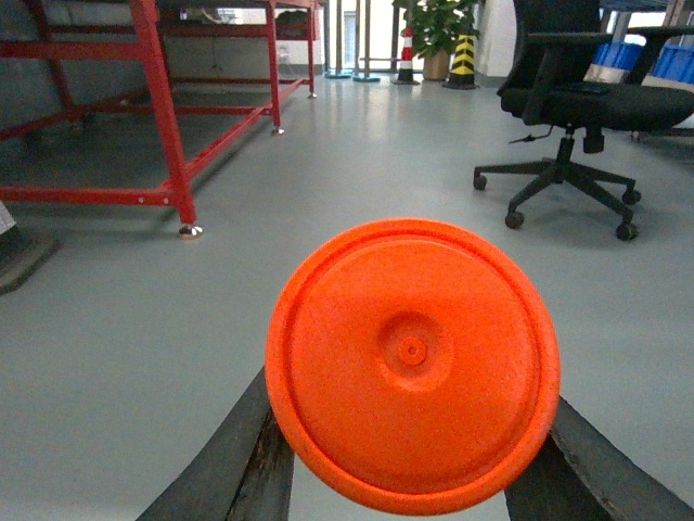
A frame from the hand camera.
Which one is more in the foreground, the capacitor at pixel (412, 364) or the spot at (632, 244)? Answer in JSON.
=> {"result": "capacitor at pixel (412, 364)"}
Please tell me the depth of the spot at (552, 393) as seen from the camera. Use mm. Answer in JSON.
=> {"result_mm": 65}
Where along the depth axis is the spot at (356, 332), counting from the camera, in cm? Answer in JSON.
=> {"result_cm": 6.8}
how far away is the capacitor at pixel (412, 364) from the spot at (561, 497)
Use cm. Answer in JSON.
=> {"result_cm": 3.1}
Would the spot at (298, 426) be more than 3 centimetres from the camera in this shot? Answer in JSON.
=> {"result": true}
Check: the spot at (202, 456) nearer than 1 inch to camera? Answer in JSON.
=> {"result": false}
